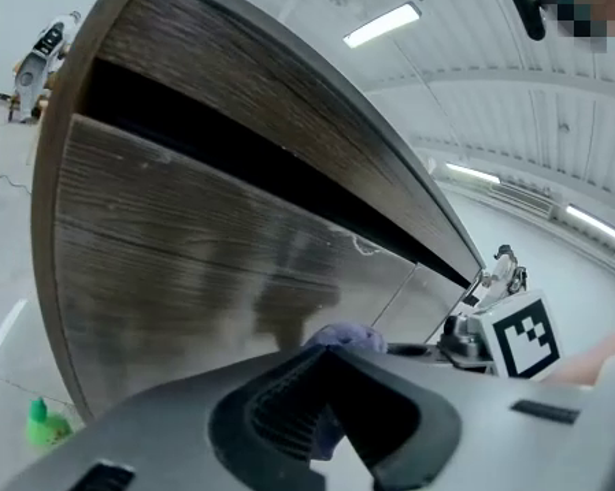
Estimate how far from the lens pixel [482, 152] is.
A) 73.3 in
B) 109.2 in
B) 109.2 in
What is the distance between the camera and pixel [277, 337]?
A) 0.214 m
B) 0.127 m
A) 0.214 m
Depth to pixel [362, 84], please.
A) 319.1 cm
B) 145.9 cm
A) 319.1 cm
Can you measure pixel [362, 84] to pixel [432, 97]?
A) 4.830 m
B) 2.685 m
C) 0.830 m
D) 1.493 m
D) 1.493 m
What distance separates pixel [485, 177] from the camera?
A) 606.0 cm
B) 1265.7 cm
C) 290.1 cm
C) 290.1 cm
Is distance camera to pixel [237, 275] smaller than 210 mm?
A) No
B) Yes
B) Yes
